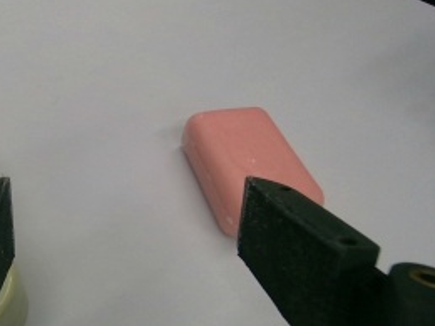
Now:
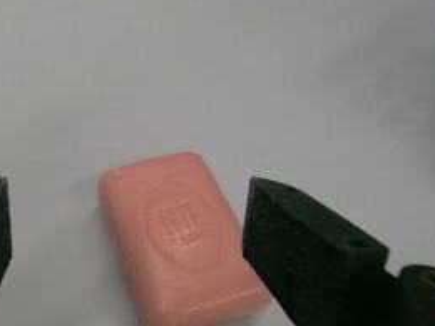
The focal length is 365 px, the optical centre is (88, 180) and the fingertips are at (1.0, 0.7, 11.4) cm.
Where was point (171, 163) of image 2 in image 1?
[243, 112]
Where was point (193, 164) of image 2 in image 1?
[260, 115]
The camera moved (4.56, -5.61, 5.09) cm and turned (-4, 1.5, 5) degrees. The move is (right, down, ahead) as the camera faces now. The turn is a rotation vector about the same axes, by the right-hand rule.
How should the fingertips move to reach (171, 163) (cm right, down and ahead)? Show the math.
Same point in image 1: (243, 112)
Lens distortion: small
With the camera's turn undone = (243, 112) rotated by (4, -1.5, -5) degrees = (227, 73)
Disparity in y = 73 - 163 = -90 px
Pixels from centre = 73 - 180 = -107 px
Depth = (focal length * move down - pixels from centre * move ahead) / disparity = (365 * (-5.61) - (-107) * 5.09) / (-90) = (-2047.65 - (-544.63)) / (-90) = -1503.02 / (-90) = 16.7 cm
Right of the camera = (x - centre x) * depth / focal length = (171 - 88) * 16.7 / 365 = 3.8 cm
Down from the camera = (y - centre y) * depth / focal length = (163 - 180) * 16.7 / 365 = -0.8 cm
From the fingertips = (right, down, depth) - fingertips = (3.8, -0.8, 16.7) - (1.0, 0.7, 11.4) = (2.8, -1.5, 5.3) cm
Between the fingers? no
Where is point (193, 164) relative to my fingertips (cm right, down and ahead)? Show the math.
Same point in image 1: (260, 115)
Lens distortion: small
With the camera's turn undone = (260, 115) rotated by (4, -1.5, -5) degrees = (244, 75)
Disparity in y = 75 - 164 = -89 px
Pixels from centre = 75 - 180 = -105 px
Depth = (focal length * move down - pixels from centre * move ahead) / disparity = (365 * (-5.61) - (-105) * 5.09) / (-89) = (-2047.65 - (-534.45)) / (-89) = -1513.2 / (-89) = 17.0 cm
Right of the camera = (x - centre x) * depth / focal length = (193 - 88) * 17.0 / 365 = 4.9 cm
Down from the camera = (y - centre y) * depth / focal length = (164 - 180) * 17.0 / 365 = -0.7 cm
From the fingertips = (right, down, depth) - fingertips = (4.9, -0.7, 17.0) - (1.0, 0.7, 11.4) = (3.9, -1.4, 5.6) cm
Between the fingers? no
